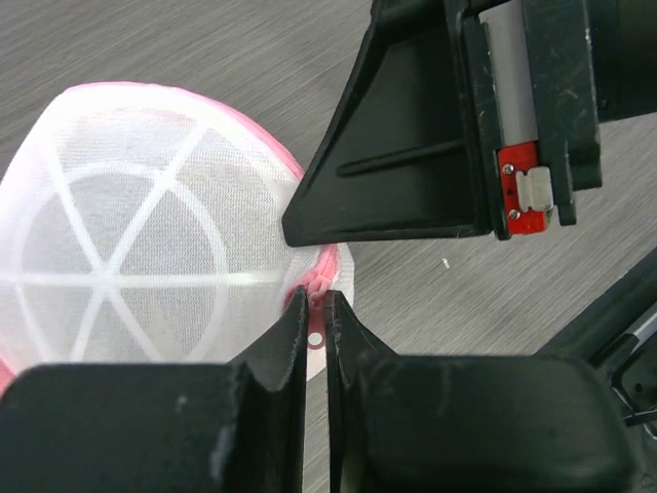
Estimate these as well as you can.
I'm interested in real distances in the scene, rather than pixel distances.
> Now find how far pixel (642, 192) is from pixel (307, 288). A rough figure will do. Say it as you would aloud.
thirty-five centimetres
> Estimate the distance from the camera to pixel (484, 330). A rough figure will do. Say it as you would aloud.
thirty-one centimetres
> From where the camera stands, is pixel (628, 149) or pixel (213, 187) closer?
pixel (213, 187)
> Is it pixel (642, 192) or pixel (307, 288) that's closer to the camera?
pixel (307, 288)
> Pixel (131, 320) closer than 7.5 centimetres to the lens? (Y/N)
N
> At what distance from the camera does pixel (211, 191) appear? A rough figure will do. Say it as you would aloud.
sixteen centimetres
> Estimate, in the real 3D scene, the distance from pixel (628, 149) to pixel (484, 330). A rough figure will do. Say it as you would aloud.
twenty-one centimetres
